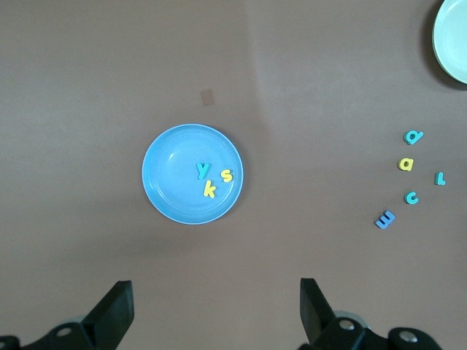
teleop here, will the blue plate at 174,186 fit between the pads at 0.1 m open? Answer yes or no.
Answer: no
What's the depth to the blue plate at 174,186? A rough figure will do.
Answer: 57 cm
